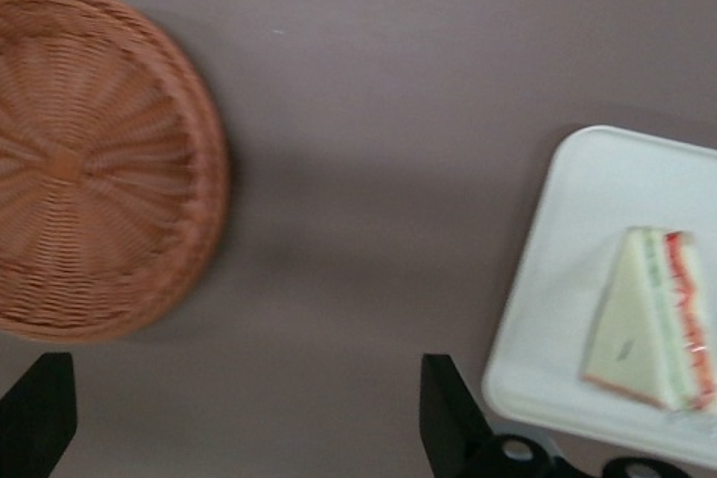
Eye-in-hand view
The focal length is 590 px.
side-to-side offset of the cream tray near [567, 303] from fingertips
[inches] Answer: Measured sideways from the fingers, the position of the cream tray near [567, 303] is 9.7 in to the right.
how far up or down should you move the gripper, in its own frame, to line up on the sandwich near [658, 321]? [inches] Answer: The gripper's vertical error to the sandwich near [658, 321], expressed in its own frame, is 4.0 in down.
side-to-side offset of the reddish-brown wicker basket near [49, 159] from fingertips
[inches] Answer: Measured sideways from the fingers, the position of the reddish-brown wicker basket near [49, 159] is 7.8 in to the left.
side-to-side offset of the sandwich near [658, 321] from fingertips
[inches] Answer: Measured sideways from the fingers, the position of the sandwich near [658, 321] is 11.1 in to the right.
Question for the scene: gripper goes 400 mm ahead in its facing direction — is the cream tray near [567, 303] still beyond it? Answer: No
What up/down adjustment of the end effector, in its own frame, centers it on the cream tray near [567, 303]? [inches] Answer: The gripper's vertical error to the cream tray near [567, 303], expressed in its own frame, is 4.5 in down.
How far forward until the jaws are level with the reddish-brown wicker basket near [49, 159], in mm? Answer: The fingertips would come level with the reddish-brown wicker basket near [49, 159] after a forward move of 352 mm.
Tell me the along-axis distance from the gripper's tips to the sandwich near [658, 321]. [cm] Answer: Along the tool axis, the sandwich near [658, 321] sits beyond the tool tip by 25.5 cm.
